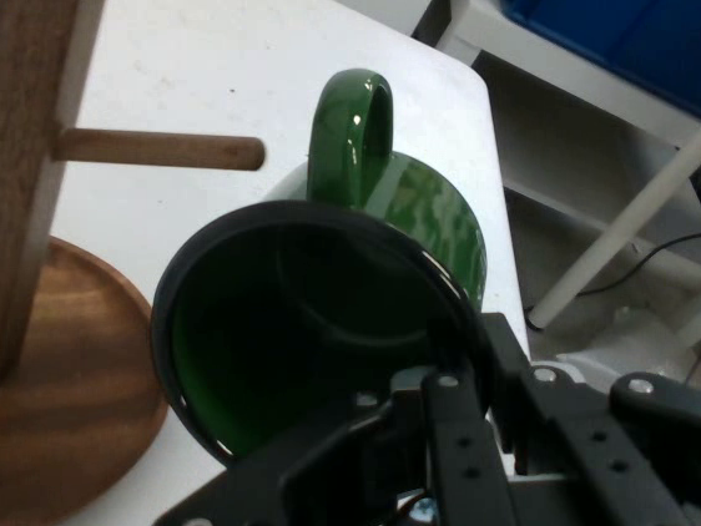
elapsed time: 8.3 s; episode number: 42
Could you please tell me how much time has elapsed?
8.3 seconds
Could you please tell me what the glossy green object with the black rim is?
It is a mug.
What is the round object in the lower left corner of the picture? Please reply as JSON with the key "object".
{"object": "wooden plate"}
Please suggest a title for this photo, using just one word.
Grasping
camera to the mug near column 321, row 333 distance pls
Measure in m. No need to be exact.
0.24 m
